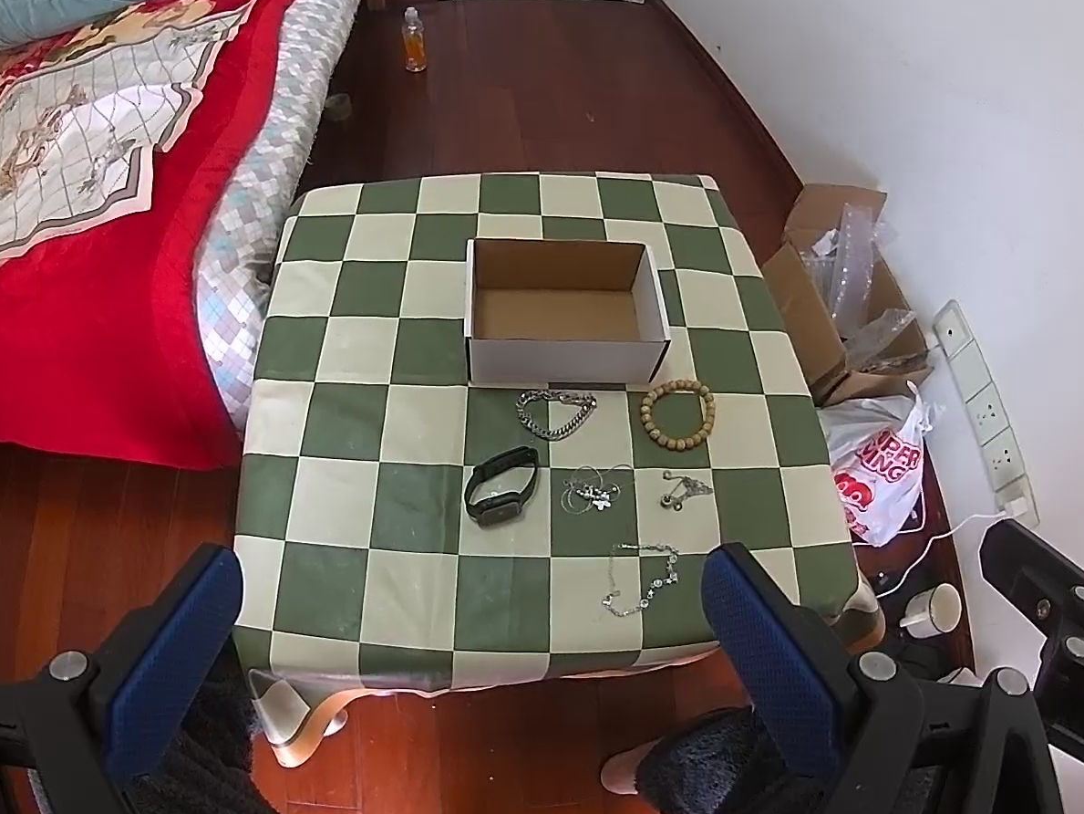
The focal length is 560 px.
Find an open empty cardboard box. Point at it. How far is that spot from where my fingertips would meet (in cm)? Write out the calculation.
Where the fingertips would meet: pixel (467, 528), depth ≈ 13.1 cm
Open empty cardboard box: pixel (563, 311), depth ≈ 55.5 cm
Forward = object depth − fingertip depth = 55.5 − 13.1 = 42.4 cm
Right of the fingertips ≈ 9.6 cm
Down from the fingertips ≈ -10.6 cm
Distance = √(forward² + right² + down²) = √(42.4² + 9.6² + (-10.6)²) = 44.7 cm
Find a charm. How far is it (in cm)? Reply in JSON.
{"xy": [591, 492], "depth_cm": 45.7}
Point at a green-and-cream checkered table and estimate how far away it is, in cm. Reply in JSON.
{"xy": [375, 567], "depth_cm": 43.0}
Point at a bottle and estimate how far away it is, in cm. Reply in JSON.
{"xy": [413, 39], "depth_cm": 153.4}
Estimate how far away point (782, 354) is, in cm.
52.5
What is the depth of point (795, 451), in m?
0.47
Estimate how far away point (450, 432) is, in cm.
49.2
